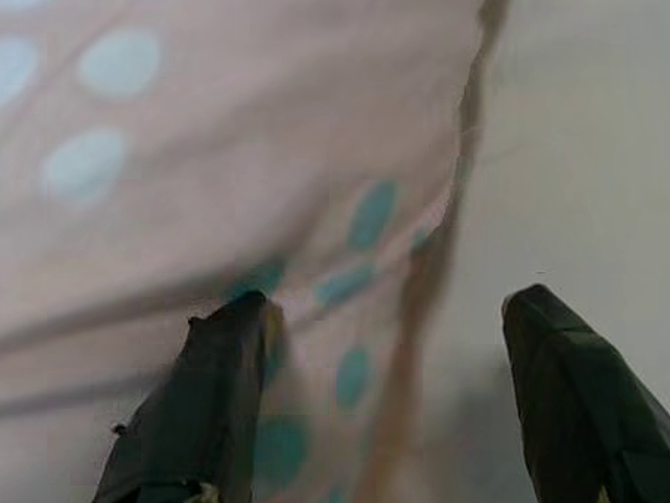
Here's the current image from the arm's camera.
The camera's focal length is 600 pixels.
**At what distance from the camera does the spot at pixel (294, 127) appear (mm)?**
114 millimetres

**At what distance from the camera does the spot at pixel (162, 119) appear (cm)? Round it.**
11 centimetres

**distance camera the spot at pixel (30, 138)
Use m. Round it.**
0.10 metres

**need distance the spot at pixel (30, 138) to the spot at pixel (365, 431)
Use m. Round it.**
0.08 metres

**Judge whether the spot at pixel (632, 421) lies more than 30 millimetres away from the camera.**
yes

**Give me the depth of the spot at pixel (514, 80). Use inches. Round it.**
8 inches

